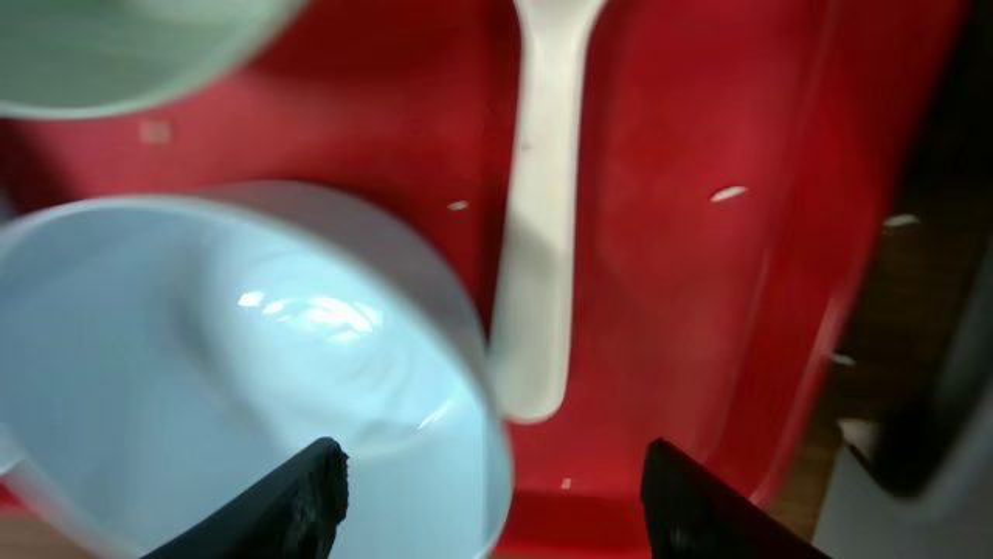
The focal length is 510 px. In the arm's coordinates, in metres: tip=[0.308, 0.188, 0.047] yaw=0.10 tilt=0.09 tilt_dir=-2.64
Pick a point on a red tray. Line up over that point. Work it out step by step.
Red tray: pixel (761, 93)
Going straight down, the gripper lands at: (509, 314)
Offset right in the picture ≈ 0.055 m
Offset up in the picture ≈ 0.061 m
Picture right, in the arm's axes = (cos(yaw), sin(yaw)) = (cos(0.10), sin(0.10)) = (0.995, 0.100)
Picture up, in the arm's axes = (-sin(yaw), cos(yaw)) = (-0.100, 0.995)
Move = offset right × picture right + offset up × picture up = 0.055 × (0.995, 0.100) + 0.061 × (-0.100, 0.995) = (0.049, 0.066) m
New position = tip + move = (0.308, 0.188) + (0.049, 0.066) = (0.357, 0.254) m
Distance to move = √(0.049² + 0.066²) = 0.082 m
Lined up before the move (within 0.02 m)? 0.082 ≥ 0.02, so no
